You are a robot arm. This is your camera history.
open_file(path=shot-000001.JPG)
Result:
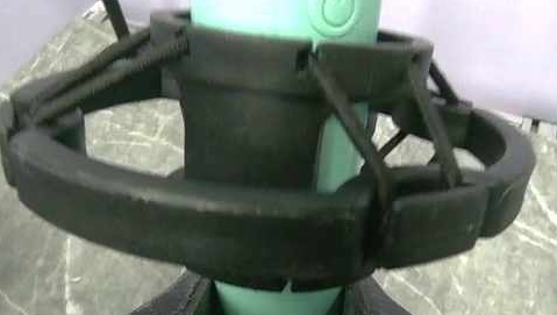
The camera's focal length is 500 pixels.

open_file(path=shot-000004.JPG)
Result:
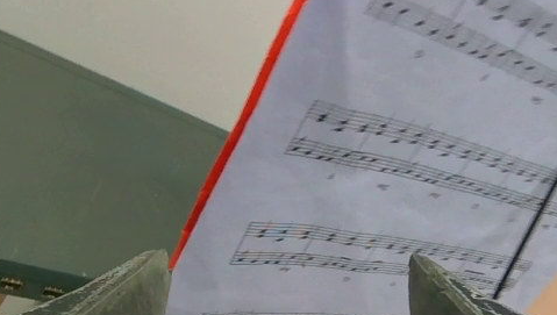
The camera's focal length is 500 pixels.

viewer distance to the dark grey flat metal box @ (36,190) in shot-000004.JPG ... 41 centimetres
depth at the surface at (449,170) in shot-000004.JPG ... 20 centimetres
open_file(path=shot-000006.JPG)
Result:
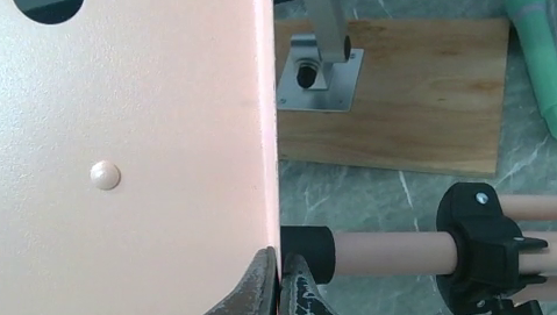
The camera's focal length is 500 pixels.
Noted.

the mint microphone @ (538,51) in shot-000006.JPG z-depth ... 55 centimetres
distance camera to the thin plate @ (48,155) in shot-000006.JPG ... 16 centimetres
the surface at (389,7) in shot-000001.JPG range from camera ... 59 centimetres
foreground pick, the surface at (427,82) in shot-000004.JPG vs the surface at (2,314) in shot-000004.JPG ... the surface at (427,82) in shot-000004.JPG
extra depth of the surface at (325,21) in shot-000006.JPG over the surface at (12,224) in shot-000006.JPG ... 37 centimetres
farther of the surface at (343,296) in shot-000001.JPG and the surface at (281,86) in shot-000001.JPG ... the surface at (343,296) in shot-000001.JPG
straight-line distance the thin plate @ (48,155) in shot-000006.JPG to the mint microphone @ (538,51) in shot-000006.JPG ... 55 centimetres
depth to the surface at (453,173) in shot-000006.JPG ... 53 centimetres
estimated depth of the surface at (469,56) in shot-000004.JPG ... 17 centimetres
